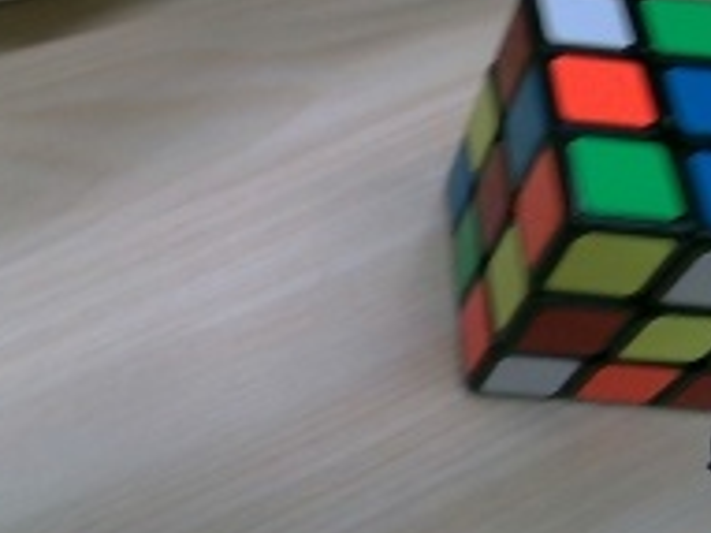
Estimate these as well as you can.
Q1. Is the camera closer to the cube @ (x=679, y=195) than to the spot at pixel (x=385, y=318)?
A1. Yes

Q2. Is the camera closer to the spot at pixel (x=165, y=102) than to the spot at pixel (x=132, y=486)?
A2. No

Q3. Is the camera closer to the spot at pixel (x=519, y=191) than to the spot at pixel (x=210, y=303)?
A3. Yes

Q4. How far into the scene is the spot at pixel (x=180, y=318), counting from the camera?
A4. 16.6cm

Q5. Tell me the distance from the viewpoint to the spot at pixel (x=27, y=344).
A5. 15.7cm

Q6. Determine the distance from the cube @ (x=679, y=195) to the spot at pixel (x=180, y=318).
A6. 9.6cm

Q7. How far is the spot at pixel (x=385, y=318) from the spot at pixel (x=519, y=191)?
A7. 4.7cm

